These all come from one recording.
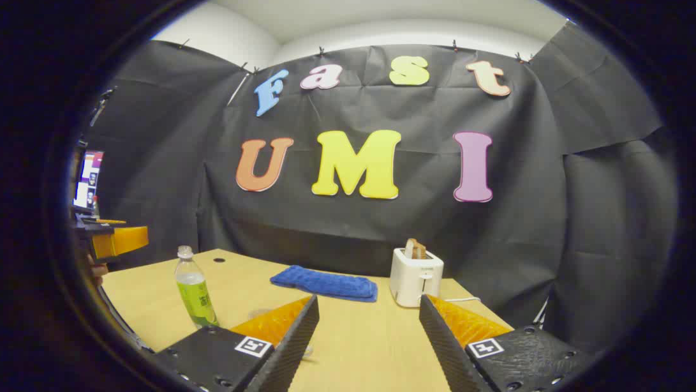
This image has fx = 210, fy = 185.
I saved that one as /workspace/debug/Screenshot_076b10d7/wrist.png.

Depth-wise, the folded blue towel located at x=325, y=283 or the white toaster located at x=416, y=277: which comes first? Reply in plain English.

Comparing how far the folded blue towel located at x=325, y=283 and the white toaster located at x=416, y=277 are from the camera, the nearer is the white toaster.

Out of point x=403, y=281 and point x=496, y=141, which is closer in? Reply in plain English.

Weighing point x=403, y=281 against point x=496, y=141 for camera distance, the nearer is point x=403, y=281.

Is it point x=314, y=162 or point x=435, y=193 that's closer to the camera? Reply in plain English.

The nearer to the camera, of point x=314, y=162 and point x=435, y=193, is point x=435, y=193.

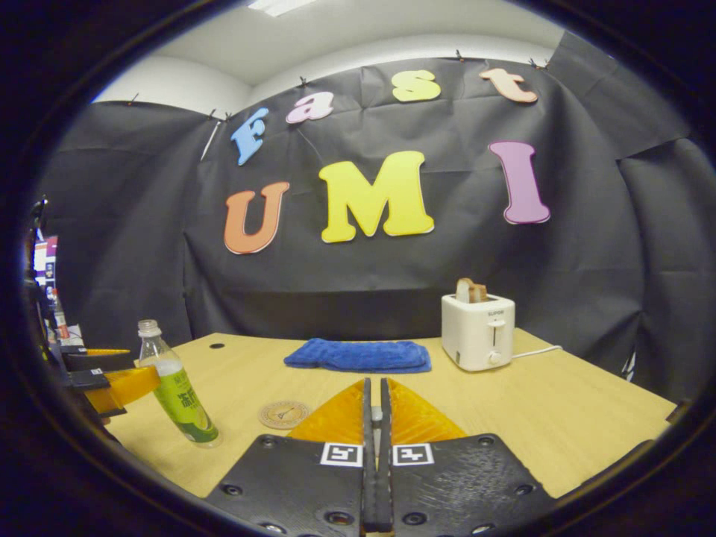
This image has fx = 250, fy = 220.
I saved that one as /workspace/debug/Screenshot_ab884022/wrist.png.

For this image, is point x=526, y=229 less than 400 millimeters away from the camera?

no

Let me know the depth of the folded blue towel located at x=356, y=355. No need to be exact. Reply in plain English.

Measured from the camera, the folded blue towel located at x=356, y=355 is 562 millimeters away.

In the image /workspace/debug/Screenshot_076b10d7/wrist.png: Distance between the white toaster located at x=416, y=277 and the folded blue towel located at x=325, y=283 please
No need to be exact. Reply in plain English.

The white toaster located at x=416, y=277 and the folded blue towel located at x=325, y=283 are 310 millimeters apart.

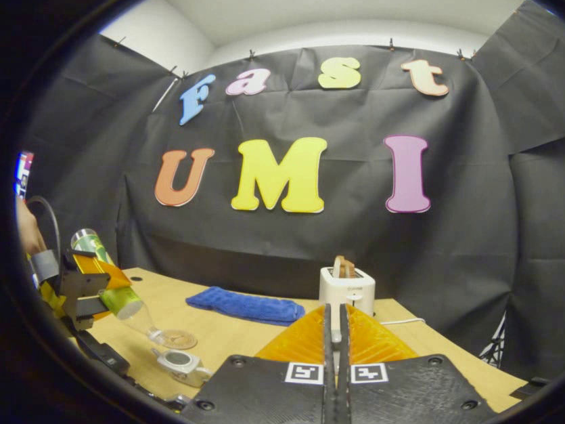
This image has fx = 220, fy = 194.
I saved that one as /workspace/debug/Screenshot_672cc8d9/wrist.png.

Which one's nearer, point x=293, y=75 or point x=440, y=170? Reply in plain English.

Of point x=440, y=170 and point x=293, y=75, the one nearer the lens is point x=440, y=170.

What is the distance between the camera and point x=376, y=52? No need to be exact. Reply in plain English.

From where the picture was taken, point x=376, y=52 is about 782 millimeters away.

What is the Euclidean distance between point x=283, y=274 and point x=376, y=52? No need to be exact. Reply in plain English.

From point x=283, y=274 to point x=376, y=52 it is 1293 millimeters.

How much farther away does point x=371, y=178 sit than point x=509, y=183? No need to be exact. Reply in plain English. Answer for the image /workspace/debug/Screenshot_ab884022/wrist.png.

From the viewpoint, point x=371, y=178 is farther than point x=509, y=183 by approximately 179 millimeters.

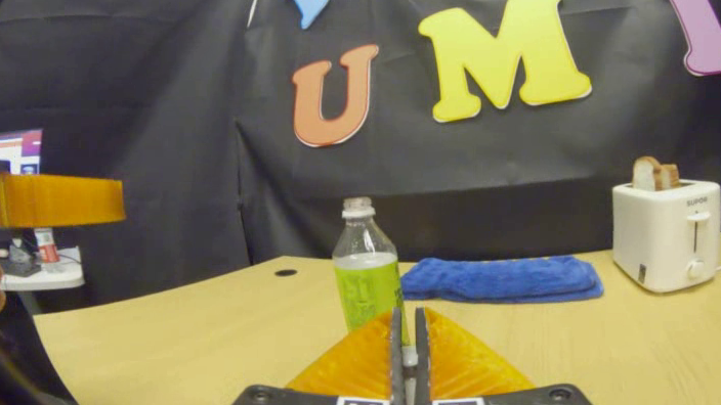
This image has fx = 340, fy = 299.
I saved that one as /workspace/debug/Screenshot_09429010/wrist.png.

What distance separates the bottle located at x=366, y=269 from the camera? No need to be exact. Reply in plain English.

The range from the camera to the bottle located at x=366, y=269 is 285 millimeters.

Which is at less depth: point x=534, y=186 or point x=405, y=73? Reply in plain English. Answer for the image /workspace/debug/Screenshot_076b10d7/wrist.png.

Comparing point x=534, y=186 and point x=405, y=73, the smaller distance from the camera belongs to point x=534, y=186.

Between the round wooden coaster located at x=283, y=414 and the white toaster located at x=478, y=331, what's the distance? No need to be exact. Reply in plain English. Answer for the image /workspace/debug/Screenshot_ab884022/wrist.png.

The white toaster located at x=478, y=331 lies at a distance from the round wooden coaster located at x=283, y=414 of about 397 millimeters.

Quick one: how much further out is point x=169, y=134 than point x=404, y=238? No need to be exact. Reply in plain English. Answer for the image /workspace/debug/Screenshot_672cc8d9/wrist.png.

Depth-wise, point x=169, y=134 exceeds point x=404, y=238 by 422 millimeters.

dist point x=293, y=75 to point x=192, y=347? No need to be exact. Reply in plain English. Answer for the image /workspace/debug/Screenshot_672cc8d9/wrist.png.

Measured point to point, point x=293, y=75 and point x=192, y=347 are 1233 millimeters apart.

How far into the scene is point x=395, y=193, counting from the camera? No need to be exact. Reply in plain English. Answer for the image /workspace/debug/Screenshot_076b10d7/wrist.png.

Point x=395, y=193 is at a depth of 738 millimeters.

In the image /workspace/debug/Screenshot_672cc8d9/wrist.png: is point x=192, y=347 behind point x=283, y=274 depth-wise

no

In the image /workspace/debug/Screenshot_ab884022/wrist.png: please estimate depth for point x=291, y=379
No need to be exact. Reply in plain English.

As far as I can tell, point x=291, y=379 is 473 millimeters from the camera.

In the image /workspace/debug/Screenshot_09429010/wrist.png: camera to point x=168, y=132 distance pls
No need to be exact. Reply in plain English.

Point x=168, y=132 is at a depth of 966 millimeters.

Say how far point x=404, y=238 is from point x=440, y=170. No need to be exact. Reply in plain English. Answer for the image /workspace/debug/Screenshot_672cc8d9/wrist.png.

The estimated distance from point x=440, y=170 to point x=404, y=238 is 291 millimeters.

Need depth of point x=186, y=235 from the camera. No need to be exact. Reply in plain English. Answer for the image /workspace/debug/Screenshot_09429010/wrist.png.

The estimated depth of point x=186, y=235 from the camera is 987 millimeters.

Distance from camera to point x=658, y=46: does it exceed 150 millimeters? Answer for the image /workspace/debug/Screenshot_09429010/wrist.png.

yes

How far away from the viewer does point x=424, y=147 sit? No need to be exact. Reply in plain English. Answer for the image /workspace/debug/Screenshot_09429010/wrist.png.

From where the picture was taken, point x=424, y=147 is about 710 millimeters away.

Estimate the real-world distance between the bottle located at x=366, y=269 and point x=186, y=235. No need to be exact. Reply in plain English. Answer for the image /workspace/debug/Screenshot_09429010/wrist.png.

The direct distance between the bottle located at x=366, y=269 and point x=186, y=235 works out to 916 millimeters.

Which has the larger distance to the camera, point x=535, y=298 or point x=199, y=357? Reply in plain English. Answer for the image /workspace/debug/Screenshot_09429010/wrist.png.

Ranking point x=535, y=298 and point x=199, y=357 by depth, the farther comes out as point x=535, y=298.

